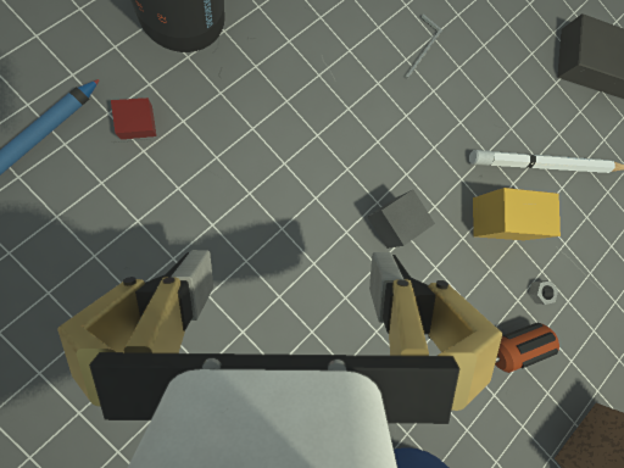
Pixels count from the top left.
Q: What's farther from the viewpoint: the pen at 45,124 or the nut at 549,291? Answer in a sentence.
A: The nut is deeper.
Q: How far away from the viewer does the pencil at 542,161 sit? No need to be exact. Answer in a sentence.
A: The pencil at 542,161 sits about 0.27 meters away.
Q: Please report the distance between the lens and the spot at 17,174. No need to be exact. Answer in a sentence.
A: That's 0.21 meters.
Q: Which one is deeper in the image, the hex key at 428,46 or the spot at 55,198? Tell me briefly.
A: the hex key at 428,46
Q: Roughly how far is the spot at 480,279 from the nut at 549,291 in the actual scene? No need to be exact. Tell me briefly.
A: Approximately 0.05 meters.
Q: Find the distance between the block at 133,118 and the camera. No need to be exact. Tell me briefly.
A: About 0.22 meters.
Q: What is the depth value of the cube at 401,219? No need to be exact. Tell me briefly.
A: Roughly 0.23 meters.
Q: Give me the depth of the screwdriver at 527,347. No need to be exact. Tell me briefly.
A: Close to 0.24 meters.
